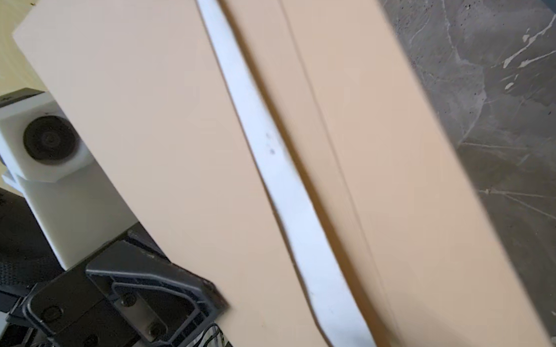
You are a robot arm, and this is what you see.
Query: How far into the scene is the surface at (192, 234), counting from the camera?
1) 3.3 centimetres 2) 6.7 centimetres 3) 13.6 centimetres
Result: 3
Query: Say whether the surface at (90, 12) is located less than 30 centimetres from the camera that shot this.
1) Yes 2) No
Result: 1
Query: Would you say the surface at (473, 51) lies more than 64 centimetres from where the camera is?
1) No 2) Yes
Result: 1
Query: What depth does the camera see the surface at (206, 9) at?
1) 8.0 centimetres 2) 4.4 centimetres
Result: 1
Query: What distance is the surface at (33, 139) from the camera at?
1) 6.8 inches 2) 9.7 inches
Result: 1
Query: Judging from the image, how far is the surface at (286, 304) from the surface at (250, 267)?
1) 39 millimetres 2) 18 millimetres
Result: 2
